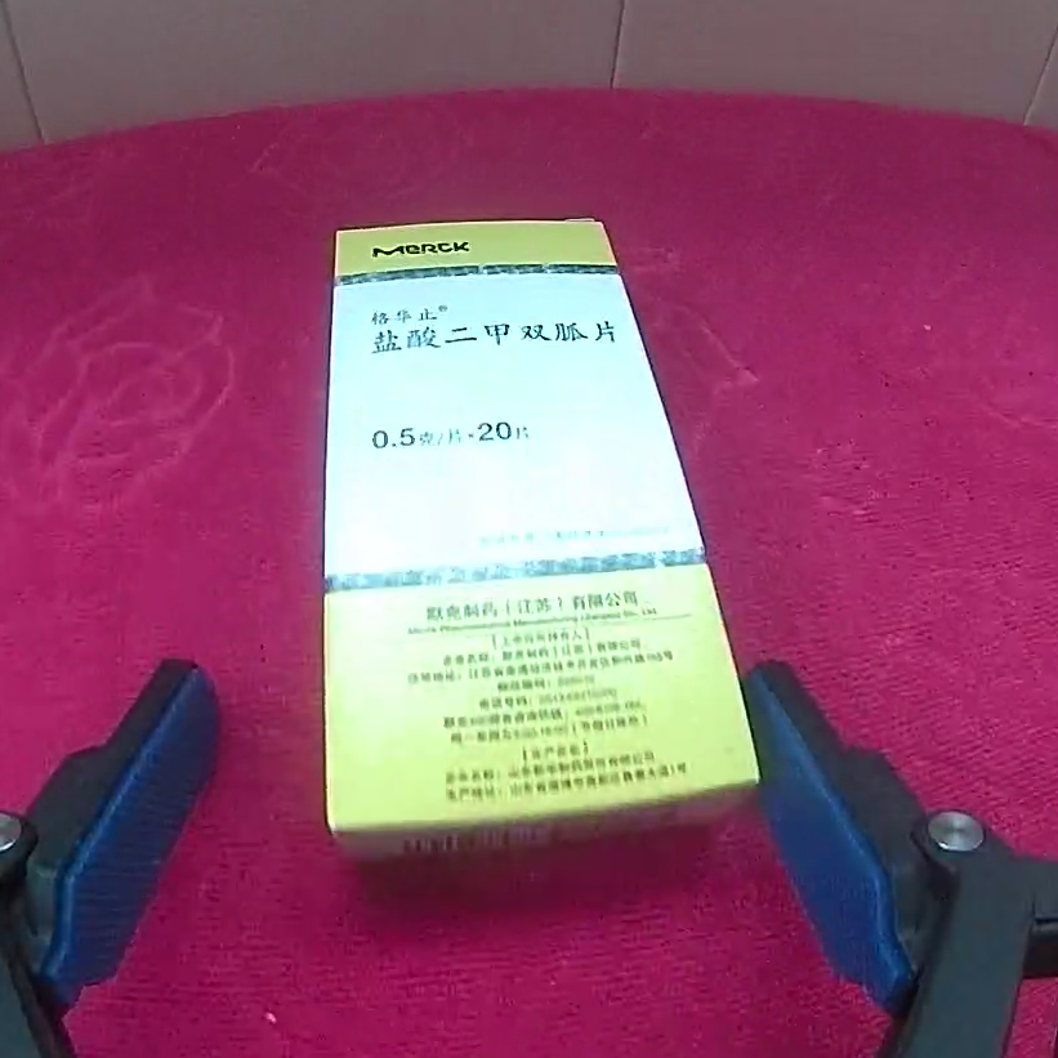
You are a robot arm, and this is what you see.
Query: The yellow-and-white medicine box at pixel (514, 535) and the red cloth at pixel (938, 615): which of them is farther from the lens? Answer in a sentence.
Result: My answer is the red cloth.
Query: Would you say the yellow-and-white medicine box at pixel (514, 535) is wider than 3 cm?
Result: Yes.
